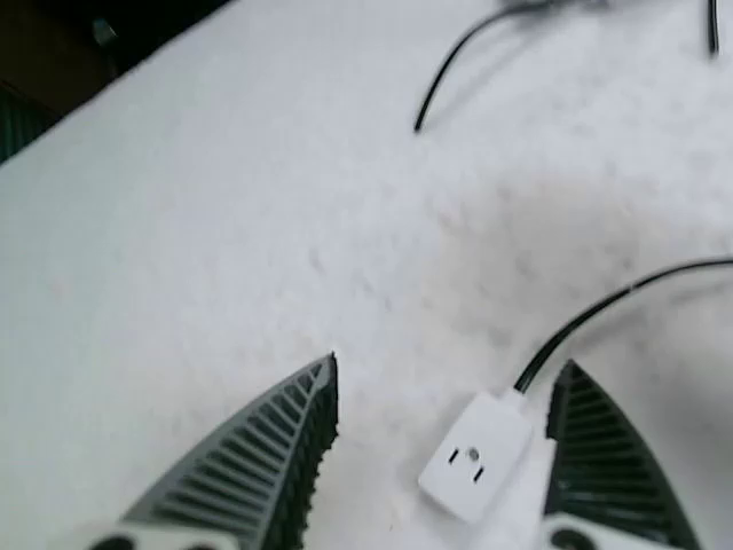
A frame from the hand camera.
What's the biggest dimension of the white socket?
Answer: Somewhere around 5.4 cm.
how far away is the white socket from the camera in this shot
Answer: Depth: 20.4 cm.
